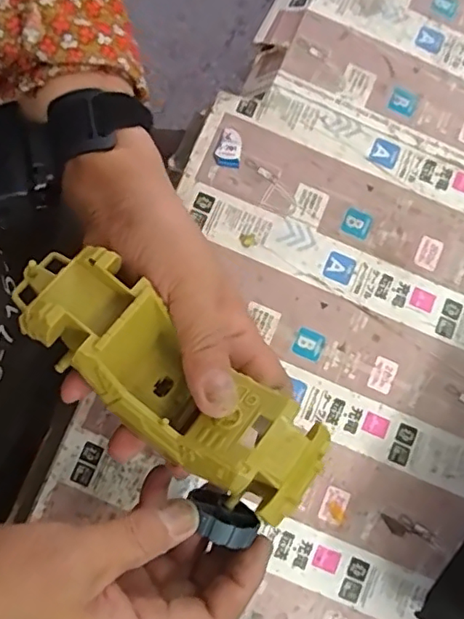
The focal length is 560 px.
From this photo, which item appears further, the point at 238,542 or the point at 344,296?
the point at 344,296

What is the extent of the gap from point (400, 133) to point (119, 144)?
9.36 inches

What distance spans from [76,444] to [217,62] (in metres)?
1.10

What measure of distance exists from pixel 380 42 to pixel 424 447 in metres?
0.30

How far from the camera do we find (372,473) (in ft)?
1.25

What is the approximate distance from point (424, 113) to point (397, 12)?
3.49 inches

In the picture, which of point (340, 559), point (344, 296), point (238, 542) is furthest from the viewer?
point (344, 296)

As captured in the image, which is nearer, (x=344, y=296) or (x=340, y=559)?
(x=340, y=559)

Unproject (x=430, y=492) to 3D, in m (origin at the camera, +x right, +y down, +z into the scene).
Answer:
(0.130, 0.126, 0.384)

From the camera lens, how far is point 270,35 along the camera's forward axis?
1.530ft

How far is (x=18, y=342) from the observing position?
13.61 inches

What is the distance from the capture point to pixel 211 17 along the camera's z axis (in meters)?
1.32

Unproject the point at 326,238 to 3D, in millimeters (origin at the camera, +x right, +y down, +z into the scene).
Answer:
(63, -46, 417)

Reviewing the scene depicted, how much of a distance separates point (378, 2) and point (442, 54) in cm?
6.4

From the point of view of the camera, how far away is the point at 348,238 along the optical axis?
42.0 cm

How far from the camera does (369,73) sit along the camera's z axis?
459 millimetres

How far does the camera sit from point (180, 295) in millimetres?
271

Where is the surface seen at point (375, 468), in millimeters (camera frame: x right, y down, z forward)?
(94, 110, 382)

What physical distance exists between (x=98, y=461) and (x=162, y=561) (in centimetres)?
8.9

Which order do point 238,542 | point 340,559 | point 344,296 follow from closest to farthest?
point 238,542 < point 340,559 < point 344,296

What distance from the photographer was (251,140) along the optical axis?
0.43 m

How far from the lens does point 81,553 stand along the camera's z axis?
0.737 ft
